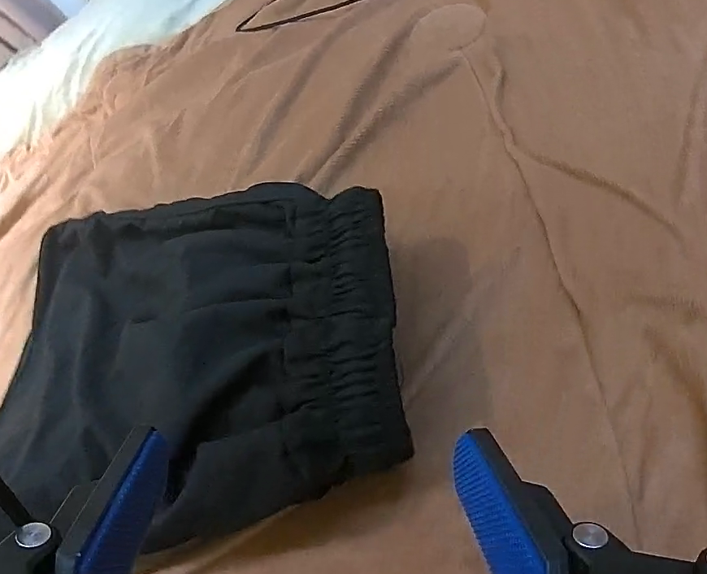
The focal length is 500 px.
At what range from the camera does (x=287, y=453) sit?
0.680ft

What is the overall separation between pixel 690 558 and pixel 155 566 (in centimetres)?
28.5

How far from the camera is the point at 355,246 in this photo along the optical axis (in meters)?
0.25

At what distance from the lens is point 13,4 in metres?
1.07

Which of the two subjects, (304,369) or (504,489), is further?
(304,369)

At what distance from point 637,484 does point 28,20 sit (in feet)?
5.53

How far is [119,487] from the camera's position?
0.273 ft

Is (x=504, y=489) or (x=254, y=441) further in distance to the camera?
(x=254, y=441)

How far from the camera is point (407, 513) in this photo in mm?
227

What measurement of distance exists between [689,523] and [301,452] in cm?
17.1

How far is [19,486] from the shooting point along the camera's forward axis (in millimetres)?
267

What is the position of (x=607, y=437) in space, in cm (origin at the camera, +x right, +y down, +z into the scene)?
(11.7, 6.7, 20.6)

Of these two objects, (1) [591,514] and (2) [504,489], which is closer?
(2) [504,489]

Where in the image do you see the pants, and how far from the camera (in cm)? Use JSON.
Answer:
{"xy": [216, 343], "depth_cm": 23.7}

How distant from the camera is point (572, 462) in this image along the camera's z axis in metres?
0.21

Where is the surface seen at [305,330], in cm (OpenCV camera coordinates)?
(-2.1, 2.0, 23.0)

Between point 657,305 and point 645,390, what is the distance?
4.8 centimetres

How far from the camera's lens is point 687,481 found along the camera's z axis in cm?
17.2
